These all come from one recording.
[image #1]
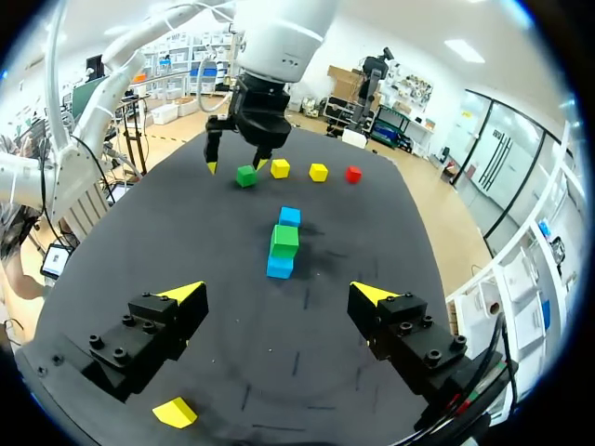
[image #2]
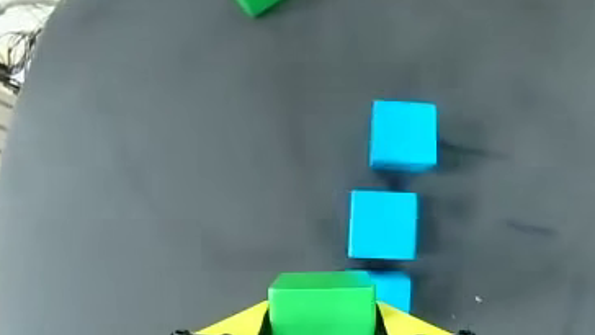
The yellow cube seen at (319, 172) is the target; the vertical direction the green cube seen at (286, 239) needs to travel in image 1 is up.
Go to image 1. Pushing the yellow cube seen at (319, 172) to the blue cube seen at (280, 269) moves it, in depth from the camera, closer
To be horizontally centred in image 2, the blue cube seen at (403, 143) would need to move left.
